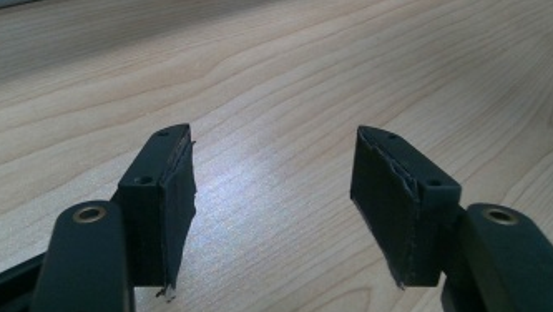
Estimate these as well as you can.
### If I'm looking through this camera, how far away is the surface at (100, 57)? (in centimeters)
16.5 cm.

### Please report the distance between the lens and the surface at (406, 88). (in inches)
8.6 in.

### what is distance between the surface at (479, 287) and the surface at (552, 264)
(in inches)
0.5 in.

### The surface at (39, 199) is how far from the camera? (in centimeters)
12.5 cm.

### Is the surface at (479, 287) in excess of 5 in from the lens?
No.

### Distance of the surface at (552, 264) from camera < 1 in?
No.

